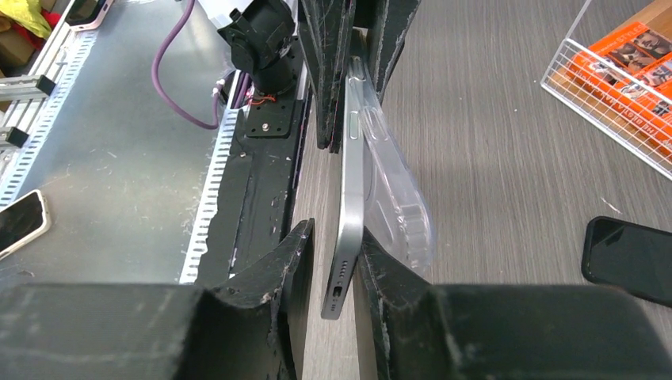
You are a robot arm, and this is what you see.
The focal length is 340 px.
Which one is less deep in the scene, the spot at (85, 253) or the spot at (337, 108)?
the spot at (337, 108)
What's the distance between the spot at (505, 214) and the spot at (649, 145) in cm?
18.1 cm
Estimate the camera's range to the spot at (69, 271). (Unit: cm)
47.4 cm
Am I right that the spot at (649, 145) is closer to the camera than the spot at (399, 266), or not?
no
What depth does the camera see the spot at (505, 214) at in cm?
40.2 cm
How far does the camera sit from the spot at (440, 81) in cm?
49.6 cm
